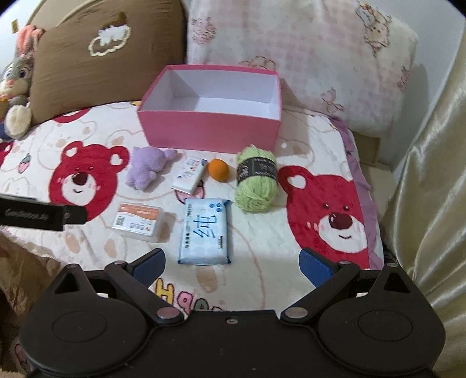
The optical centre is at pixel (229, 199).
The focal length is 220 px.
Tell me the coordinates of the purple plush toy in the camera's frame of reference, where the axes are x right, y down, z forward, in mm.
(-156, -80, 390)
